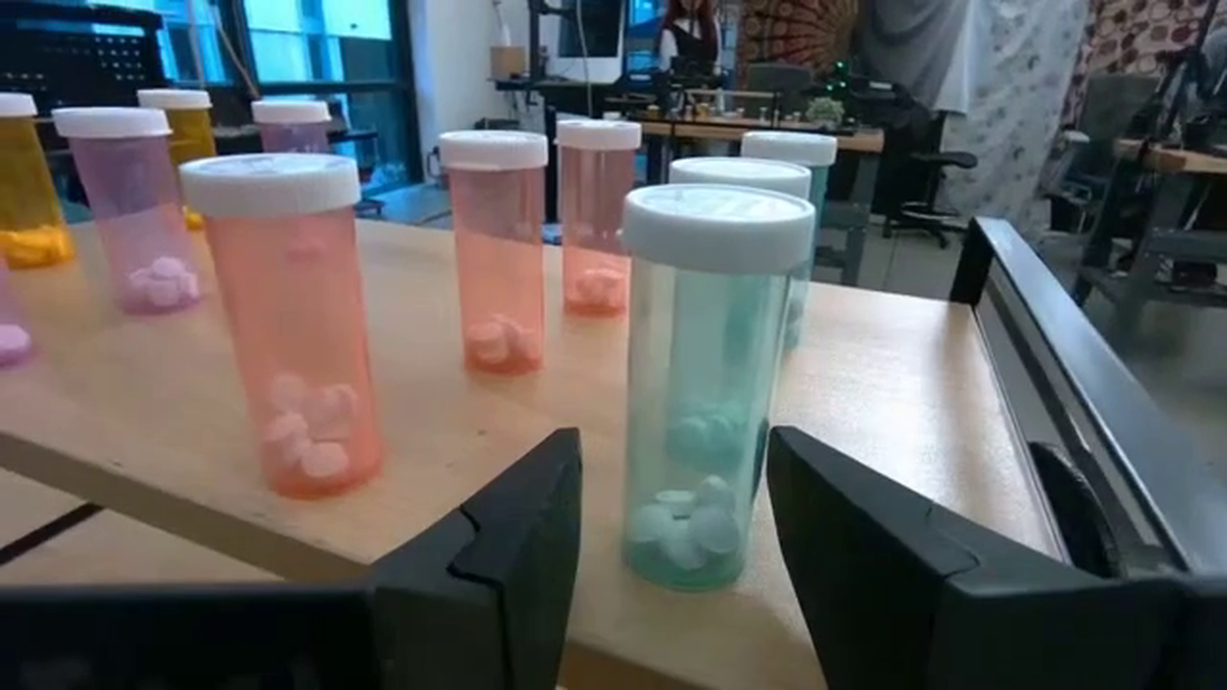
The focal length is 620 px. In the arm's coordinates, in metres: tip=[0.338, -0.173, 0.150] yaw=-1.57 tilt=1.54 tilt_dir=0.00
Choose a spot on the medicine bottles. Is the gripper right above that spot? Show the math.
Medicine bottles: at (714, 380)
Spot straight below the gripper: (685, 449)
Error right in the image ≈ 0.002 m
Error up in the image ≈ -0.014 m (as if seen from straight overhead; perspective puts the point's pixel above the landing spot)
Image right, in the arm's axes = (cos(yaw), sin(yaw)) = (cos(-1.57), sin(-1.57)) = (0.001, -1.000)
Image up, in the arm's axes = (-sin(yaw), cos(yaw)) = (1.000, 0.001)
Move = error right × image right + error up × image up = 0.002 × (0.001, -1.000) + (-0.014) × (1.000, 0.001) = (-0.014, -0.002) m
Target = tip + move = (0.338, -0.173) + (-0.014, -0.002) = (0.324, -0.175) m
Distance to move = √((-0.014)² + (-0.002)²) = 0.014 m
Lined up (within 0.02 m)? 0.014 < 0.02, so yes
